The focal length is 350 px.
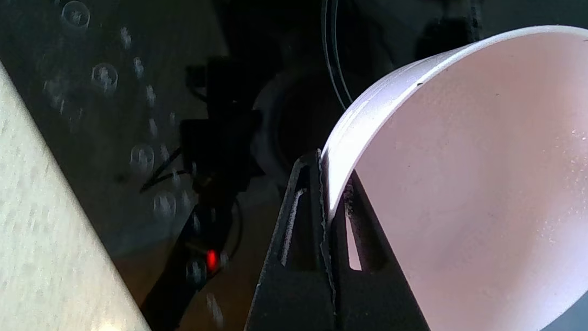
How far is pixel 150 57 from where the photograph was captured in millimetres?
203

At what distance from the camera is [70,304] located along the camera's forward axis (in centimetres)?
22.0

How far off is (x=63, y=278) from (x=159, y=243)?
0.215 ft

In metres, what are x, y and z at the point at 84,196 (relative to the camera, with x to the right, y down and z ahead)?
(-0.128, 0.019, 0.207)

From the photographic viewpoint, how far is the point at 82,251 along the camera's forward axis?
0.21 meters

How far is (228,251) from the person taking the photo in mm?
236

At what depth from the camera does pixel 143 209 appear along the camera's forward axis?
21.7 centimetres

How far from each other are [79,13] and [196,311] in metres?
0.20

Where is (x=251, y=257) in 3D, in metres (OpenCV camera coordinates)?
(-0.030, 0.064, 0.241)

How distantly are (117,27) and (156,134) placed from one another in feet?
0.21

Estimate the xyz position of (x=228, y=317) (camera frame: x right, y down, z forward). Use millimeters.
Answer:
(-47, 109, 243)

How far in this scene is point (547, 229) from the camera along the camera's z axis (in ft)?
0.62

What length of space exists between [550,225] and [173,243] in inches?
8.69

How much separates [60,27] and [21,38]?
20 millimetres

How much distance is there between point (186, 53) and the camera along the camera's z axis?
209 mm

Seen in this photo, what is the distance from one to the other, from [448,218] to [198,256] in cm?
15.9

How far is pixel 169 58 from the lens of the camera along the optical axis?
0.21 meters

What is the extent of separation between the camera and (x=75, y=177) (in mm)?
204
